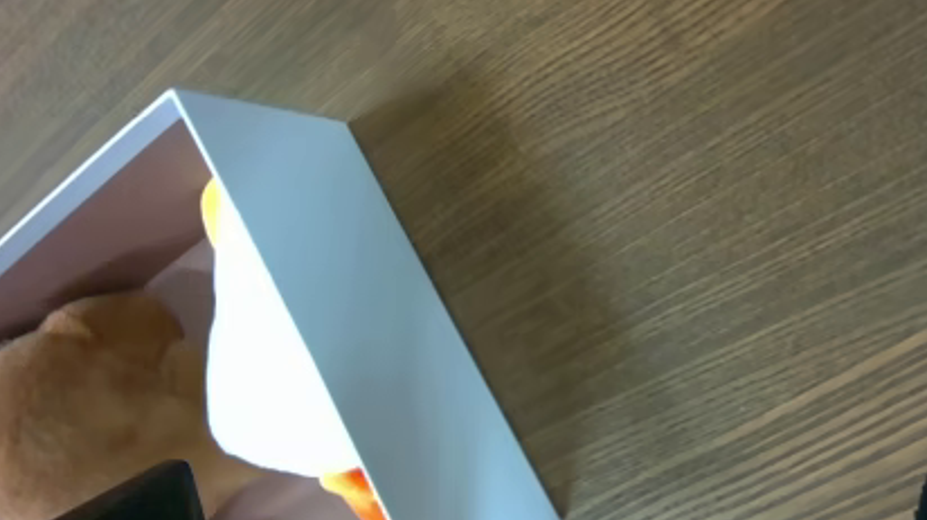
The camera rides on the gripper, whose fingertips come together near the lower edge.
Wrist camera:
How far laterally do the gripper fingers have to travel to be aligned with the brown plush @ column 88, row 392? Round it. 19 cm left.
If we only count the gripper's forward direction, how far is the brown plush @ column 88, row 392 from the fingertips? Round it. 16 cm.
